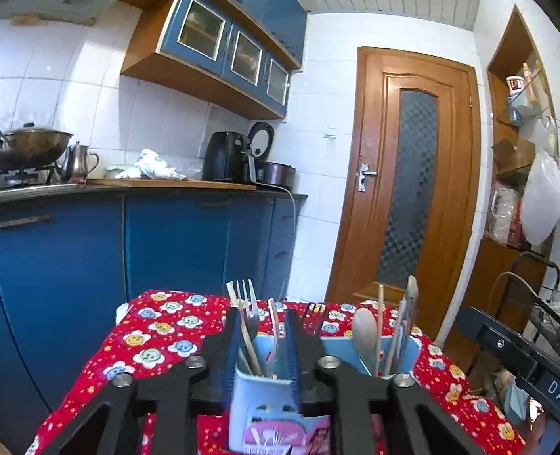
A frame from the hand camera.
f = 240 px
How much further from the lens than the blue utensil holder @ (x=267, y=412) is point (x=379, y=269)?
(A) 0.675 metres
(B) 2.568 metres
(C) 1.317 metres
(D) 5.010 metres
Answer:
C
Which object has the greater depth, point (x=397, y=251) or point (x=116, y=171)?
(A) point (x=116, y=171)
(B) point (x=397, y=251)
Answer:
B
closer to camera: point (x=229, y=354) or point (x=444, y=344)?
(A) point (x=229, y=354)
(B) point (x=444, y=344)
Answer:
A
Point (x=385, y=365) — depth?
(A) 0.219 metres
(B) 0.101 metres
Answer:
A
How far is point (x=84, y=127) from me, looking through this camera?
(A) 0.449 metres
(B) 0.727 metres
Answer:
B
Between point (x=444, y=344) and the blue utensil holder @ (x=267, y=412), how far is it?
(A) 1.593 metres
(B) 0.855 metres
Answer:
A
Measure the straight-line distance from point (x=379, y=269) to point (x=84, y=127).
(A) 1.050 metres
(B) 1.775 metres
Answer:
B
